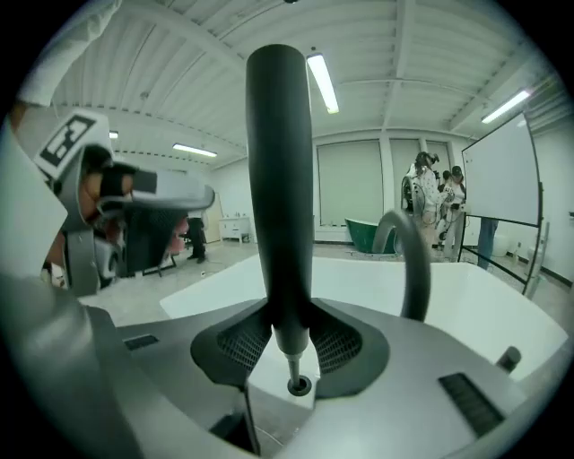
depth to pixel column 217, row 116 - 122.2 inches
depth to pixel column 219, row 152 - 202.3 inches
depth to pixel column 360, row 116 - 127.1 inches
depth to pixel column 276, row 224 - 3.0 inches
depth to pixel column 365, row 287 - 27.5 inches
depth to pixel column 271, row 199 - 2.8 inches
